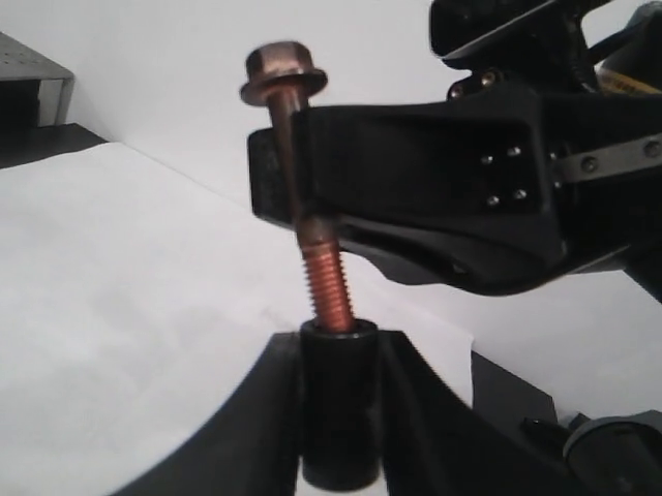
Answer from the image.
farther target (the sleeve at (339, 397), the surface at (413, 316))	surface at (413, 316)
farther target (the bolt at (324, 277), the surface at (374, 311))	surface at (374, 311)
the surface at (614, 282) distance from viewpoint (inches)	25
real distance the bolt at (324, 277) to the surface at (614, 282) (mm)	625
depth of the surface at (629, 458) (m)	0.36
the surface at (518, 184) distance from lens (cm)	14
